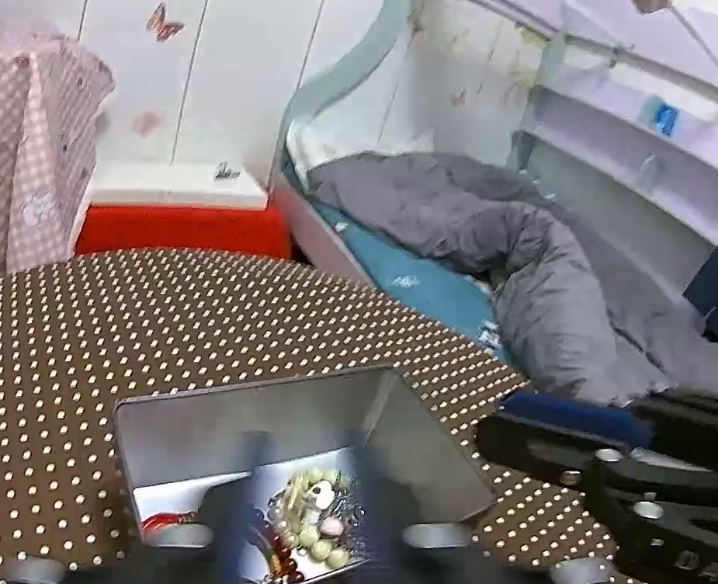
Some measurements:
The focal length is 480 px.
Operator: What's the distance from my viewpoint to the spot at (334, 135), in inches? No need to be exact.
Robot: ~69 in
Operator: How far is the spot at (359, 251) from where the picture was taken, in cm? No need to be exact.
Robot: ~125 cm
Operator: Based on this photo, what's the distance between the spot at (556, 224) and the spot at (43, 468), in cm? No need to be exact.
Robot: ~112 cm
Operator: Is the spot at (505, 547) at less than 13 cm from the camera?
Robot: Nope
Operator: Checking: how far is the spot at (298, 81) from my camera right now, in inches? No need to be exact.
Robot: ~64 in
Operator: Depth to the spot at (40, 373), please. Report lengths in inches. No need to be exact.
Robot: ~10 in
